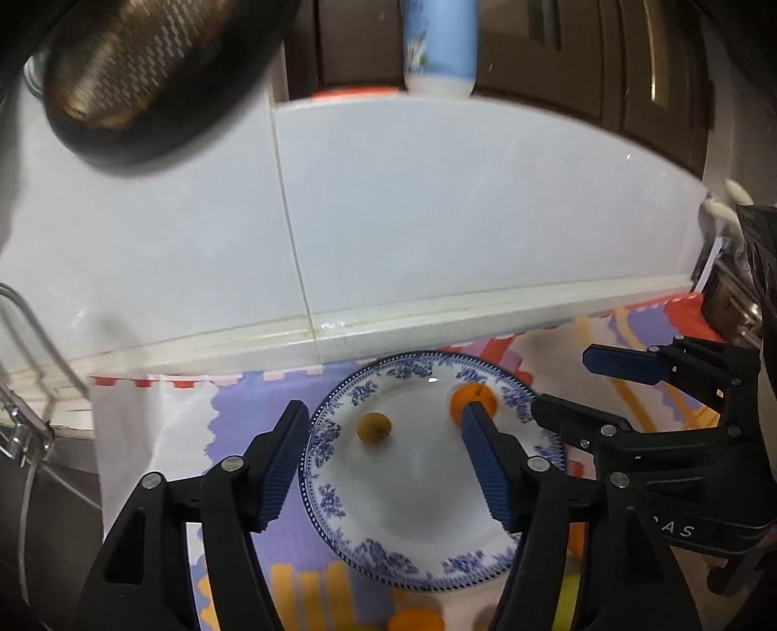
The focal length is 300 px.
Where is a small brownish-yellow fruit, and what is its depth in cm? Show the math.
Location: (374, 427)
Endpoints: (356, 428), (391, 428)
Apparent size = 391 - 356 = 35 px
True size ~ 2.8 cm
Depth = focal length * true size / apparent size = 300 * 2.8 / 35 = 24.0 cm
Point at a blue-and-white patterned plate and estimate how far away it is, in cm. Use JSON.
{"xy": [417, 557], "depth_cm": 15.9}
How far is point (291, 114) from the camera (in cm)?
15.8
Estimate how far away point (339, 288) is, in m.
0.262
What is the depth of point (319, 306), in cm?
27.0
